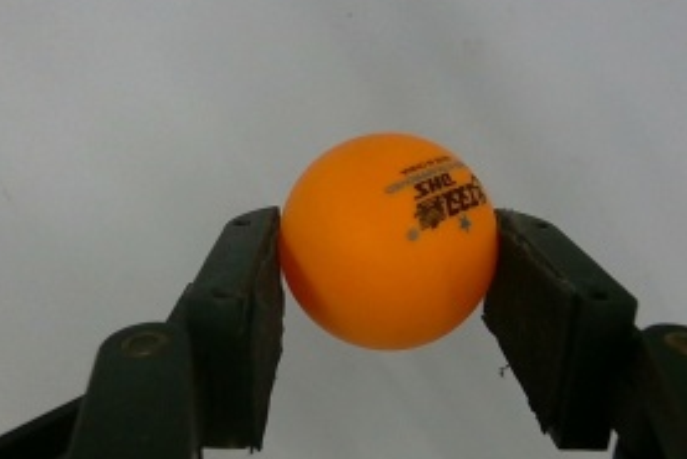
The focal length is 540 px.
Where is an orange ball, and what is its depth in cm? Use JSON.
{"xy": [388, 217], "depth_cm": 7.3}
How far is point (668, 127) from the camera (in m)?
0.19
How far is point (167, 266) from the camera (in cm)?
17.2
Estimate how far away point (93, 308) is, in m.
0.17
